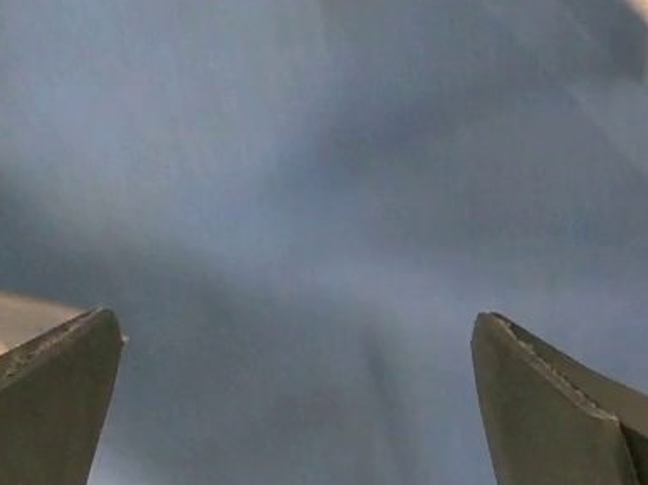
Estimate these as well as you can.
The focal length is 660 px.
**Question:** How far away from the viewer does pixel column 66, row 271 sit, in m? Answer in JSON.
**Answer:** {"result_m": 0.25}

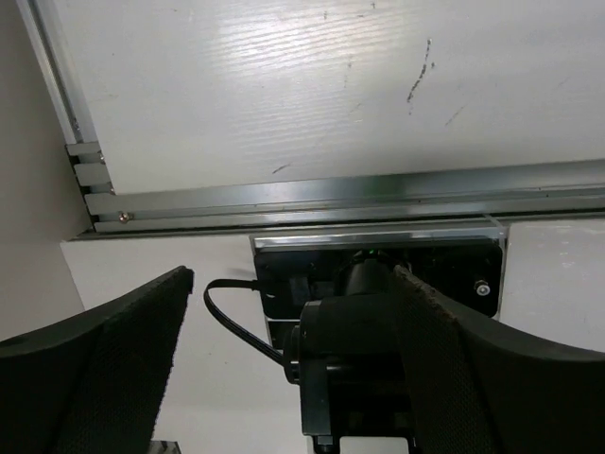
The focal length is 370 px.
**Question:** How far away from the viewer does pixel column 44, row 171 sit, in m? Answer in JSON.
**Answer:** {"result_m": 0.33}

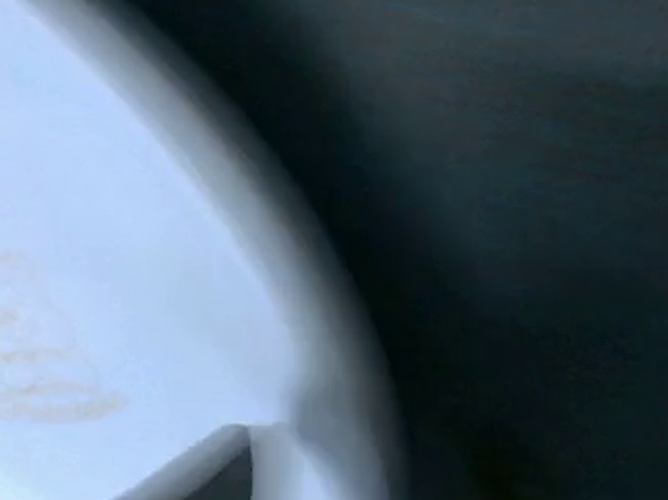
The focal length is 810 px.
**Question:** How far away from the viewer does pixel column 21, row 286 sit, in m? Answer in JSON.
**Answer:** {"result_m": 0.17}

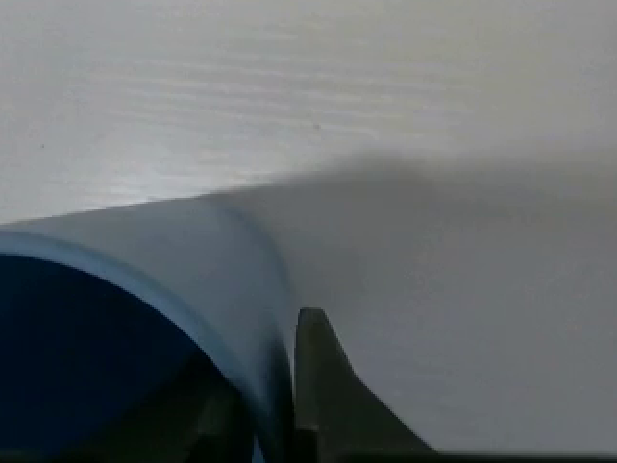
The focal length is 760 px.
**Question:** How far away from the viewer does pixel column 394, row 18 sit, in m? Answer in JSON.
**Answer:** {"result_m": 0.22}

